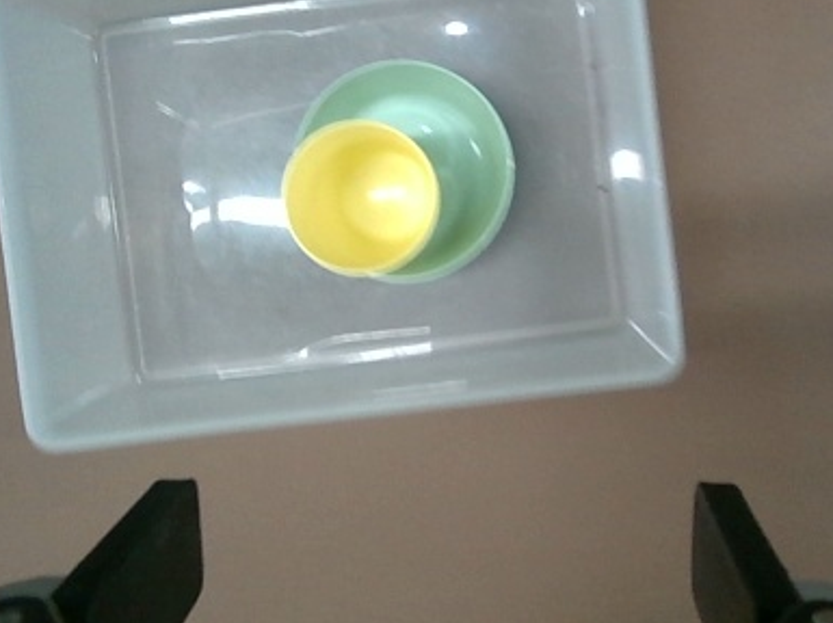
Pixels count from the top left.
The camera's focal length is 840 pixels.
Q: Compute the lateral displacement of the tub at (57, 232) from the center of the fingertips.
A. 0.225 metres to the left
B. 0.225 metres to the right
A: A. 0.225 metres to the left
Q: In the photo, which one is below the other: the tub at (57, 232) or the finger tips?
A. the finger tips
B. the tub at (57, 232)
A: A. the finger tips
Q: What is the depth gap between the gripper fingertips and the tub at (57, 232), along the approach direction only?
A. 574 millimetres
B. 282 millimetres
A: B. 282 millimetres
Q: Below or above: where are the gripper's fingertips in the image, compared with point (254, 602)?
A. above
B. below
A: A. above
